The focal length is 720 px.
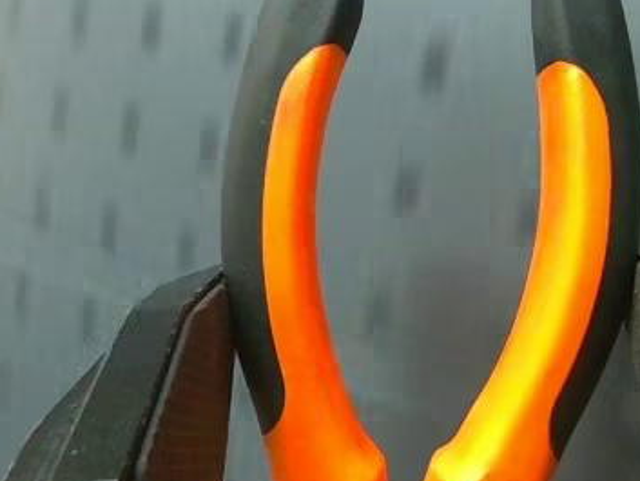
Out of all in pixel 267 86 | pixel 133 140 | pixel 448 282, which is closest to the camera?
pixel 267 86

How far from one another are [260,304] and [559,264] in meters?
0.036

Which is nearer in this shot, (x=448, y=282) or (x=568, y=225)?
(x=568, y=225)

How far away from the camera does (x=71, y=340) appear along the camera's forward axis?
0.173 m

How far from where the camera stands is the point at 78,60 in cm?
17.3

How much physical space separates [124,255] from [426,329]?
0.074 metres

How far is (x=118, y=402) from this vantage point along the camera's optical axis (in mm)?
69

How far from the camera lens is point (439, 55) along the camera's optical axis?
13.2cm

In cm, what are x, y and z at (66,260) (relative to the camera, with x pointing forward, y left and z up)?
(17.4, 6.1, -0.5)

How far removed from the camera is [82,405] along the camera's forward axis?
0.070 metres

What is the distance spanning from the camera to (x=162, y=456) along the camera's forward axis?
2.68 inches

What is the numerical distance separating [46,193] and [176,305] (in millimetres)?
110

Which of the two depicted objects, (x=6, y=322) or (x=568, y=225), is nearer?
(x=568, y=225)

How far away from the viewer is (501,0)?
126mm

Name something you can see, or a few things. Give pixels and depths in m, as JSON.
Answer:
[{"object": "orange-handled pliers", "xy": [515, 385], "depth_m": 0.084}]

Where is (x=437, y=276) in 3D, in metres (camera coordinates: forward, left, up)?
(0.132, -0.022, -0.007)

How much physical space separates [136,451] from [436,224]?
0.080 m

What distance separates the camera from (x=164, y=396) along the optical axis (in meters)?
0.070
